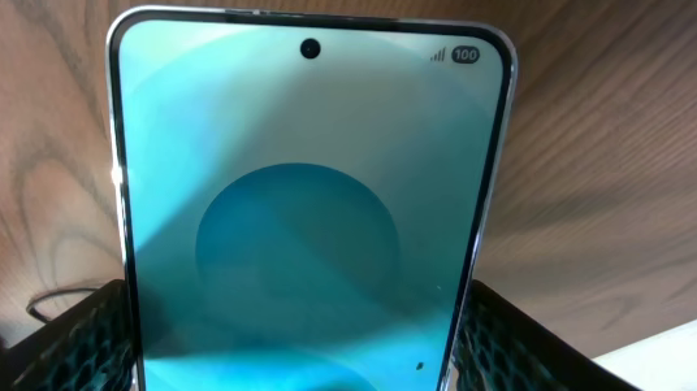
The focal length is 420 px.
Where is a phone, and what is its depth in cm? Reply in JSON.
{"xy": [307, 124], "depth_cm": 7.5}
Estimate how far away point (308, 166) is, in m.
0.078
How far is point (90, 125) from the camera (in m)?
0.222
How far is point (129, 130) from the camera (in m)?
0.077
